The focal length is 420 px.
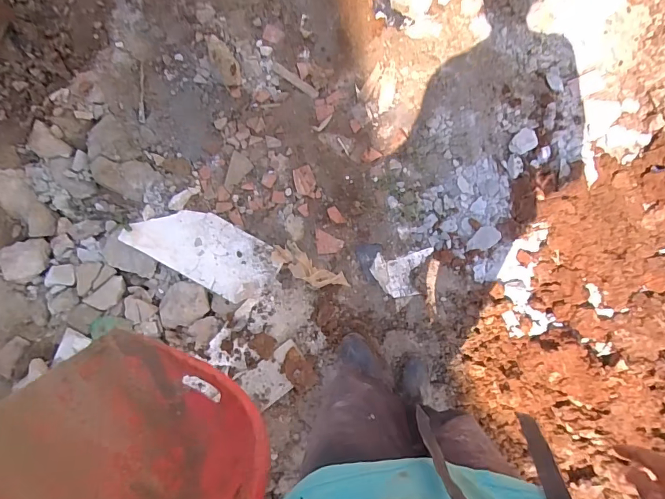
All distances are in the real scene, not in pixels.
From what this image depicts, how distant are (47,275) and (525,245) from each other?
4.213ft

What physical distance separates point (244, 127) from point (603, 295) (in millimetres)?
1086

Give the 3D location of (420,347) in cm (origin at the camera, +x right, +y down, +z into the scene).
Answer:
(24.2, 26.9, 116.1)

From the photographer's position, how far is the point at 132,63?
1120 mm

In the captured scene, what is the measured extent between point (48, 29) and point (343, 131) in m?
0.815

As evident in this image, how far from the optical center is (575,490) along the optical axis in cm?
114.9

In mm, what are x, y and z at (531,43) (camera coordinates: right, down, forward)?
(537, -555, 1141)

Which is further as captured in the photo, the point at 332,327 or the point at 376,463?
the point at 332,327

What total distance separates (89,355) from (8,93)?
809 millimetres

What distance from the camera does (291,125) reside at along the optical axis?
117.5cm

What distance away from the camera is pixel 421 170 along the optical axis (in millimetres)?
1176

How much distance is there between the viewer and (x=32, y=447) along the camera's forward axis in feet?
2.012

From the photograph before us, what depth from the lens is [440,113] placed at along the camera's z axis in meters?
1.157

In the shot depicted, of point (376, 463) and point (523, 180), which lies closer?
point (376, 463)

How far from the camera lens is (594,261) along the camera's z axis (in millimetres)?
1139

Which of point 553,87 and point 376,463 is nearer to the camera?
point 376,463

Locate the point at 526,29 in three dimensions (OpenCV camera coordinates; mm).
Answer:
(523, -593, 1140)

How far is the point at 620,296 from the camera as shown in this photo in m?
1.137

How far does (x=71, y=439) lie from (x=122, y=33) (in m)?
0.982

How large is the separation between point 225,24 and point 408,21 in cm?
49.9

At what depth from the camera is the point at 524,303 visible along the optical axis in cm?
116.4
